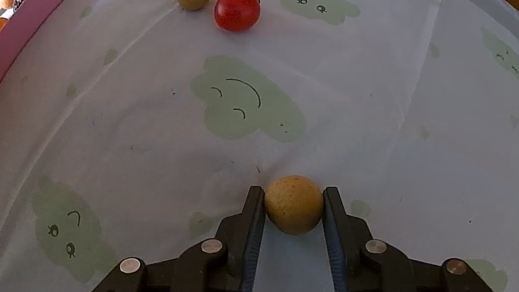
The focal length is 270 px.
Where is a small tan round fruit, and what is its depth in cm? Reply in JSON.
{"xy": [292, 199], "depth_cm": 10.4}
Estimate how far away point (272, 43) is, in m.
0.161
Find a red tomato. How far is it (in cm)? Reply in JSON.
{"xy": [238, 6], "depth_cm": 14.7}
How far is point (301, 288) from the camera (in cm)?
10.7
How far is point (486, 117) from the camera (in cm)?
16.2
